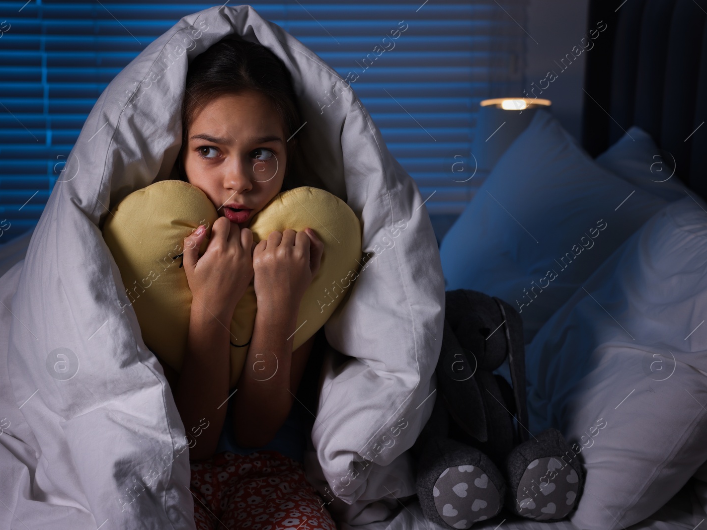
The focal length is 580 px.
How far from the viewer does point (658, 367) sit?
869mm

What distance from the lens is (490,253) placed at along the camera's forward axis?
152 cm

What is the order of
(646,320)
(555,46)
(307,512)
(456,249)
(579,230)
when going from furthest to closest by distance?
(555,46) → (456,249) → (579,230) → (646,320) → (307,512)

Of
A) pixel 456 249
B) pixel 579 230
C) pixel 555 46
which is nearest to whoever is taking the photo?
pixel 579 230

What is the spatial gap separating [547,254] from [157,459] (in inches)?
40.2

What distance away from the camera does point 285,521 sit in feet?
2.49

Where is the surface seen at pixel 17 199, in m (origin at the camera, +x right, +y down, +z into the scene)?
(-1.21, -0.23, 2.10)

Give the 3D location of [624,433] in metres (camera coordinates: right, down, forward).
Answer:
(0.40, 0.25, 0.86)

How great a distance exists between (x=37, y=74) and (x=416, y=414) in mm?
1935

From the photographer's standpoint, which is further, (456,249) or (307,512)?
(456,249)

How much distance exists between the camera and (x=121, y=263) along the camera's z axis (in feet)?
2.54

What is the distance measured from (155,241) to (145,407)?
0.69 ft

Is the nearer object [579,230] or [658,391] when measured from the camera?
[658,391]

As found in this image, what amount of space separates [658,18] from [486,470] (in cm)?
141

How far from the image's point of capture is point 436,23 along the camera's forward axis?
2.21m

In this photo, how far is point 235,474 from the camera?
86 centimetres

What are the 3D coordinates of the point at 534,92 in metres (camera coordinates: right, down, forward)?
(0.69, -0.66, 2.21)

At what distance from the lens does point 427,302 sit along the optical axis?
832 mm

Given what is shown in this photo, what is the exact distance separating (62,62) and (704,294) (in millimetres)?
2110

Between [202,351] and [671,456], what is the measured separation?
2.25 ft

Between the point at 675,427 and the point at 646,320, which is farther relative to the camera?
the point at 646,320

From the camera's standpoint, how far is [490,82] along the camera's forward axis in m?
2.23

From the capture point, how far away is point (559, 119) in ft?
7.07
